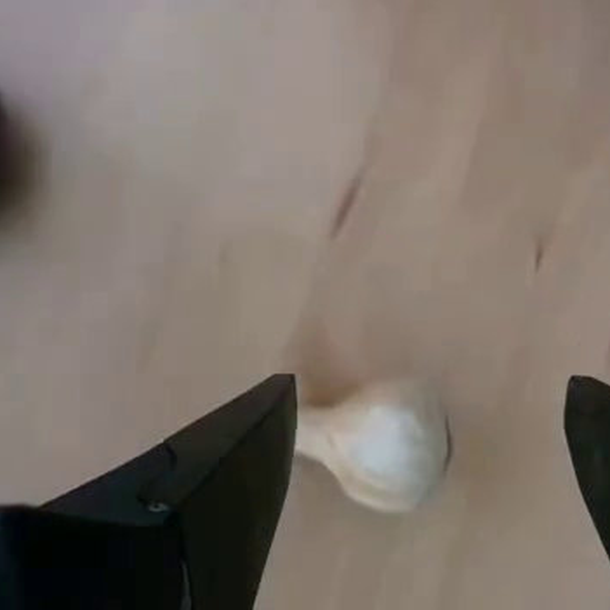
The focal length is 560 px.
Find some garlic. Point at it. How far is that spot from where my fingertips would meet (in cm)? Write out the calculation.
Where the fingertips would meet: at (415, 402), depth ≈ 11.0 cm
Garlic: at (376, 437), depth ≈ 19.5 cm
Ahead = object depth − fingertip depth = 19.5 − 11.0 = 8.5 cm
Right of the fingertips ≈ -0.6 cm
Down from the fingertips ≈ 2.7 cm
Distance = √(ahead² + right² + down²) = √(8.5² + (-0.6)² + 2.7²) = 8.9 cm
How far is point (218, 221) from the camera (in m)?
0.21
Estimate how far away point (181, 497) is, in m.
0.06
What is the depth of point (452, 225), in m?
0.24
